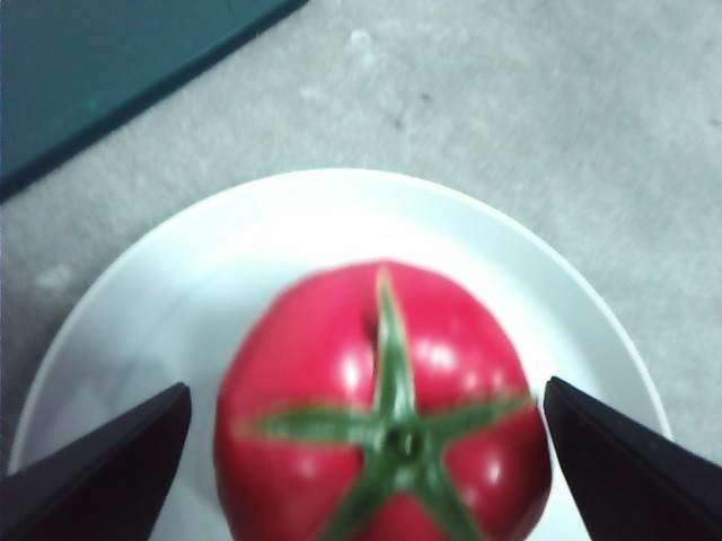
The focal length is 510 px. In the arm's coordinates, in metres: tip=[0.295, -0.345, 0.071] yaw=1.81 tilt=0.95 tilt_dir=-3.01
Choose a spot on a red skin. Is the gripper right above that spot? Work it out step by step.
Red skin: at (336, 374)
Going straight down, the gripper lands at: (373, 394)
Offset right in the image ≈ -0.012 m
Offset up in the image ≈ -0.005 m (measured parallel to the ground, though from here the point appears above the landing spot)
Image right, in the arm's axes = (cos(yaw), sin(yaw)) = (cos(1.81), sin(1.81)) = (-0.237, 0.972)
Image up, in the arm's axes = (-sin(yaw), cos(yaw)) = (-0.972, -0.237)
Move = offset right × image right + offset up × image up = -0.012 × (-0.237, 0.972) + (-0.005) × (-0.972, -0.237) = (0.008, -0.010) m
Goal = tip + move = (0.295, -0.345) + (0.008, -0.010) = (0.303, -0.355) m
Length of the move = √(0.008² + (-0.010)²) = 0.013 m
Lined up (within 0.02 m)? 0.013 < 0.02, so yes
